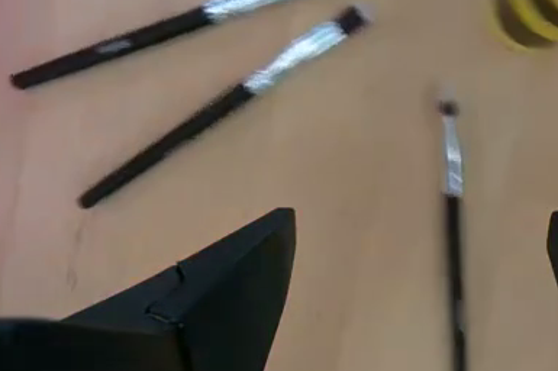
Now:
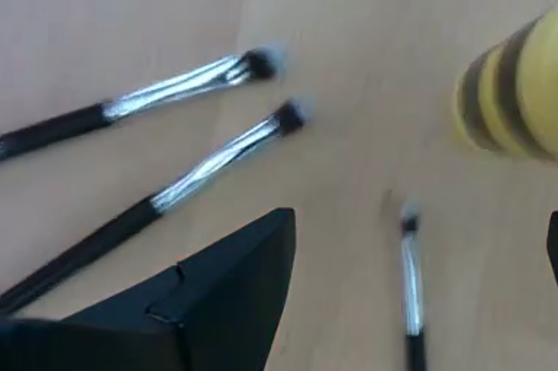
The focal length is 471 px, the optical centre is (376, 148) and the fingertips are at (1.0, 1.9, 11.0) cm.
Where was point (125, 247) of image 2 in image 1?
[224, 121]
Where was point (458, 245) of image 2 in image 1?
[492, 127]
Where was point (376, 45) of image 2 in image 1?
out of view
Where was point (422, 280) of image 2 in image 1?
[461, 156]
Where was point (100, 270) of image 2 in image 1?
[207, 140]
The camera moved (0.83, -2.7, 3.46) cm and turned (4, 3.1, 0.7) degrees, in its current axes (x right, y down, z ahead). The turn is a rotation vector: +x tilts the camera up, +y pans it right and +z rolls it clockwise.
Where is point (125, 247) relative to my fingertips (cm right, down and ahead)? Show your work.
Match in image 1: (224, 121)
Lens distortion: small
Corrected for the turn = (224, 121) rotated by (-4, -3.1, -0.7) degrees = (195, 156)
Disparity in y = 156 − 247 = -91 px
Pixels from centre = 156 − 148 = 8 px
Depth = (focal length × move down − pixels from centre × move ahead) / disparity = (471 × (-2.7) − 8 × 3.46) / (-91) = (-1271.7 − 27.68) / (-91) = -1299.38 / (-91) = 14.3 cm
Right of the camera = (x − centre x) × depth / focal length = (125 − 376) × 14.3 / 471 = -7.6 cm
Down from the camera = (y − centre y) × depth / focal length = (247 − 148) × 14.3 / 471 = 3.0 cm
Offset = (right, down, depth) − fingertips = (-7.6, 3.0, 14.3) − (1.0, 1.9, 11.0) = (-8.6, 1.1, 3.3) cm
If I closed now, would that point be between the fingertips? no
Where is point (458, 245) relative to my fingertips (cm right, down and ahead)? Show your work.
Match in image 1: (492, 127)
Lens distortion: small
Corrected for the turn = (492, 127) rotated by (-4, -3.1, -0.7) degrees = (465, 159)
Disparity in y = 159 − 245 = -86 px
Pixels from centre = 159 − 148 = 11 px
Depth = (focal length × move down − pixels from centre × move ahead) / disparity = (471 × (-2.7) − 11 × 3.46) / (-86) = (-1271.7 − 38.06) / (-86) = -1309.76 / (-86) = 15.2 cm
Right of the camera = (x − centre x) × depth / focal length = (458 − 376) × 15.2 / 471 = 2.6 cm
Down from the camera = (y − centre y) × depth / focal length = (245 − 148) × 15.2 / 471 = 3.1 cm
Offset = (right, down, depth) − fingertips = (2.6, 3.1, 15.2) − (1.0, 1.9, 11.0) = (1.6, 1.2, 4.2) cm
If I closed now, would that point be between the fingertips? no
